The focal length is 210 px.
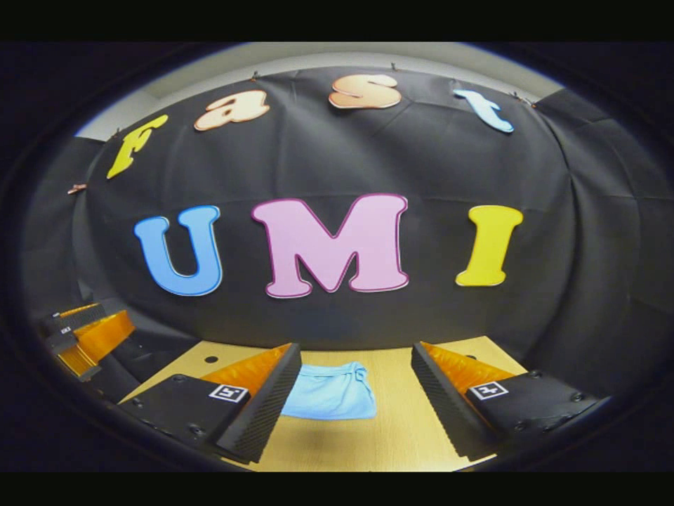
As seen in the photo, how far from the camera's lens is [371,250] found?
494mm

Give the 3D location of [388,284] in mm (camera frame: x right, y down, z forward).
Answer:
(131, 89, 528)

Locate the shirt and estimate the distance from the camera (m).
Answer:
(332, 393), 0.471 m

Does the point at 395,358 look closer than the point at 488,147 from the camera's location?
No

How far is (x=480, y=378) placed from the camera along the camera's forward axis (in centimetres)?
6.8

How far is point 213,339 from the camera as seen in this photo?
2.123 feet

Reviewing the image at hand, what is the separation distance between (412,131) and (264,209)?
1.329 feet

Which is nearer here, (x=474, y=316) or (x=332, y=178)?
(x=332, y=178)

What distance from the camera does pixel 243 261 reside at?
50.4 centimetres

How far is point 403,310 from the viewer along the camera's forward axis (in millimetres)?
562

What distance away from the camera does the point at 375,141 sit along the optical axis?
0.409 meters

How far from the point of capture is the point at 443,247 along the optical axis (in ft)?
1.600

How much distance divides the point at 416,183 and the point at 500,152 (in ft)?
1.054

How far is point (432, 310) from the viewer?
564mm

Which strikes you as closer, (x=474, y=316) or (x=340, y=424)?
(x=340, y=424)

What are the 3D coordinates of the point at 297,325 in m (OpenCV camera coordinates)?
(-0.122, 0.243, 0.595)

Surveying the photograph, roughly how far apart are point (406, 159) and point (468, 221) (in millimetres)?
235

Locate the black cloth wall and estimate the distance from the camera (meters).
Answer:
(352,309), 0.563 meters

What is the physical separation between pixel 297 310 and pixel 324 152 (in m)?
0.464
